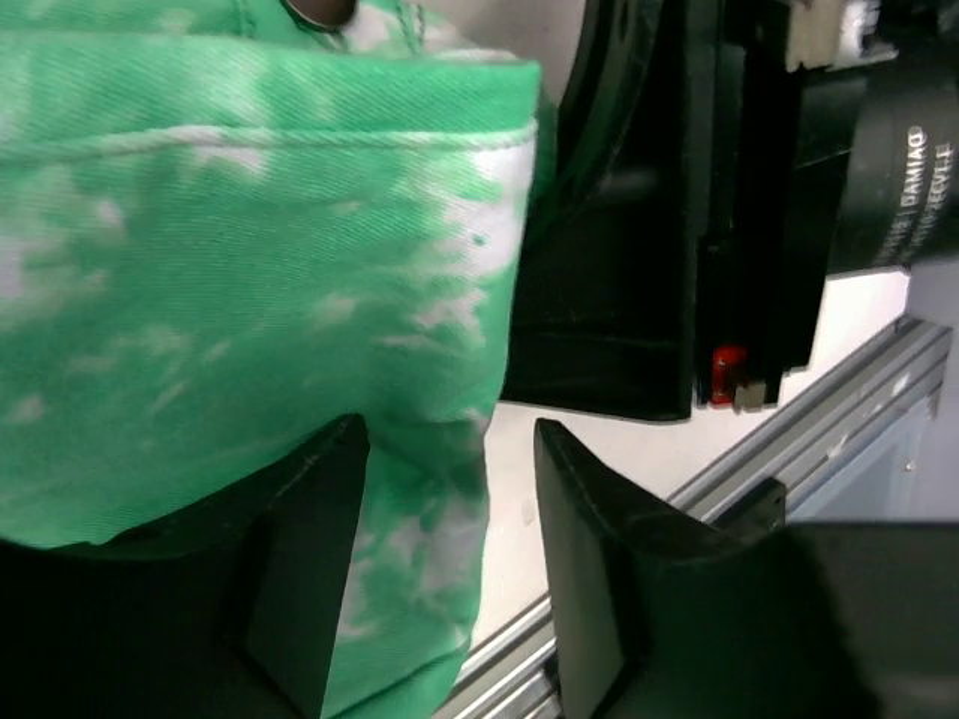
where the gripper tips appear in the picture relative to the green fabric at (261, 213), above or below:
below
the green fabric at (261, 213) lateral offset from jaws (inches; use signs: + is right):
-1.2
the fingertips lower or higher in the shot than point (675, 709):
higher
